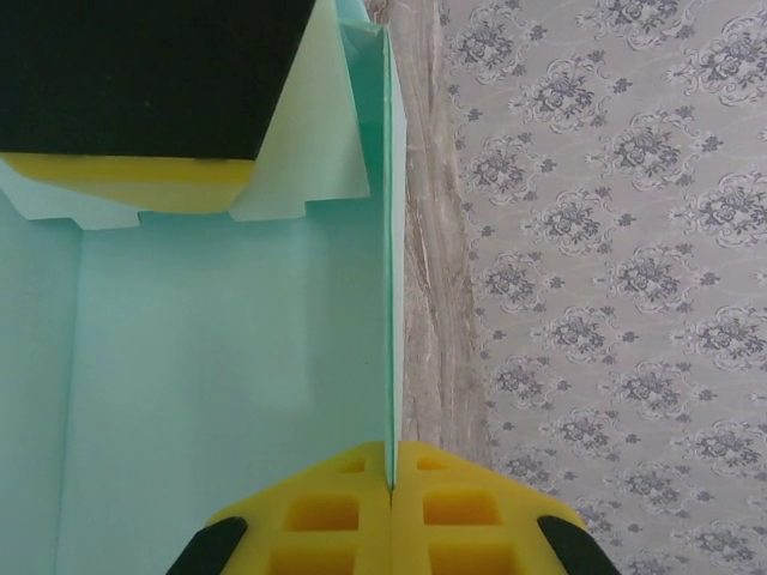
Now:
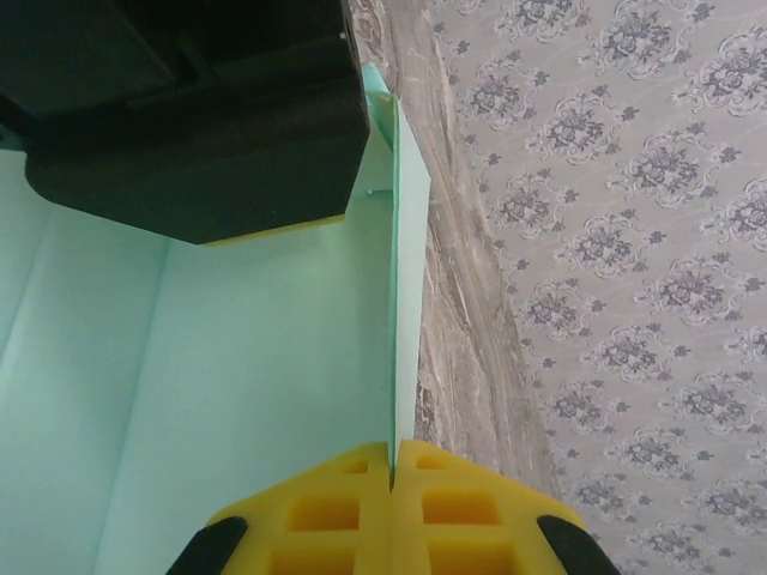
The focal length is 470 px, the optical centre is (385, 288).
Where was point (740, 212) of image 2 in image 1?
[710, 205]
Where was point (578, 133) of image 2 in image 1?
[566, 99]
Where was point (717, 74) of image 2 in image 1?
[716, 57]
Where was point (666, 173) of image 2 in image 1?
[647, 154]
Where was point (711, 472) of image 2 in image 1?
[635, 454]
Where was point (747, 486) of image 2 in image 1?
[665, 470]
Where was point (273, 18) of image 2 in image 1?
moved
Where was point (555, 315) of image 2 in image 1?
[513, 287]
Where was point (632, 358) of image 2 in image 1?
[581, 339]
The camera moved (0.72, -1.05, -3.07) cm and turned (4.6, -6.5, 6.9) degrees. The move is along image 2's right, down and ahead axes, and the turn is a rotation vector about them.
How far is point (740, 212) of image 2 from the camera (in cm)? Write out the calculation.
Same point in image 1: (710, 205)
Lens distortion: small
Without the rotation = (710, 205) rotated by (-4.6, 6.5, -6.9) degrees = (778, 193)
Shift in x = 778 − 740 = 38 px
Pixels from centre = 778 − 385 = 393 px
Depth = (focal length × move right − pixels from centre × move ahead) ÷ shift = (470 × 0.72 − 393 × (-3.07)) ÷ 38 = (338.4 − (-1206.51)) ÷ 38 = 1544.91 ÷ 38 = 40.7 cm
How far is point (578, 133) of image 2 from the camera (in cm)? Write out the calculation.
Same point in image 1: (566, 99)
Lens distortion: small
Without the rotation = (566, 99) rotated by (-4.6, 6.5, -6.9) degrees = (601, 110)
Shift in x = 601 − 578 = 23 px
Pixels from centre = 601 − 385 = 216 px
Depth = (focal length × move right − pixels from centre × move ahead) ÷ shift = (470 × 0.72 − 216 × (-3.07)) ÷ 23 = (338.4 − (-663.12)) ÷ 23 = 1001.52 ÷ 23 = 43.5 cm
